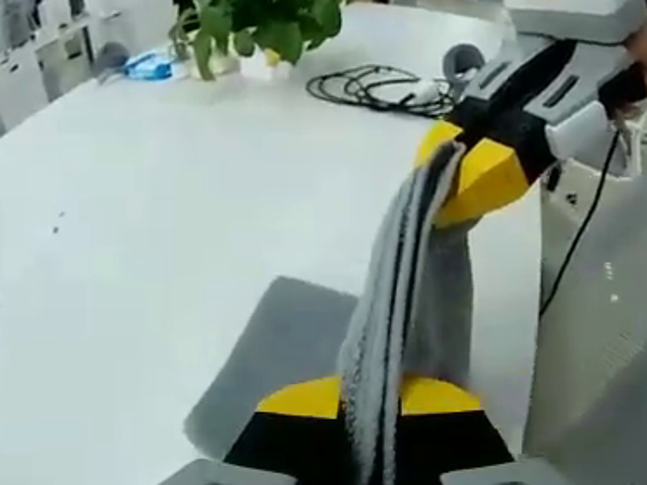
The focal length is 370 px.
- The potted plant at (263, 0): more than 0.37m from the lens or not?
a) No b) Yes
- b
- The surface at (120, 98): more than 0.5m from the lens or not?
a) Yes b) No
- a
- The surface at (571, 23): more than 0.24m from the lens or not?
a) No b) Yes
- a
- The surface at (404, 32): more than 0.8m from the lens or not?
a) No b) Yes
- b
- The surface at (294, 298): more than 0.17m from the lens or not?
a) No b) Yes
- b
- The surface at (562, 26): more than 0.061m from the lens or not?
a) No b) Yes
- b
